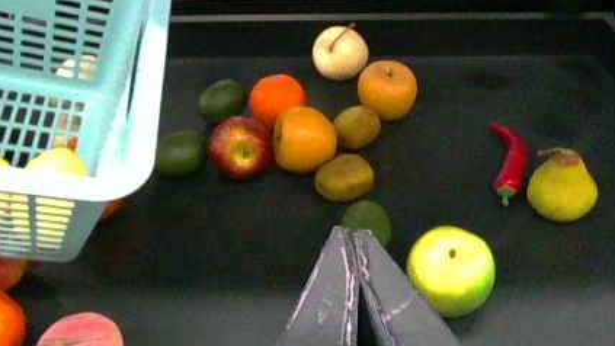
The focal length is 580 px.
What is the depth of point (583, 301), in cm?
57.4
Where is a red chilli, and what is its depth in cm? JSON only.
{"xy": [508, 185], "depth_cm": 69.1}
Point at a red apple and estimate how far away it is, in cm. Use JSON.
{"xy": [239, 143], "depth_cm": 70.8}
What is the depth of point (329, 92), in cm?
90.5
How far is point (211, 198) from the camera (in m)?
0.709
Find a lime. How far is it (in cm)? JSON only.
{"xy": [362, 215], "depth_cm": 62.2}
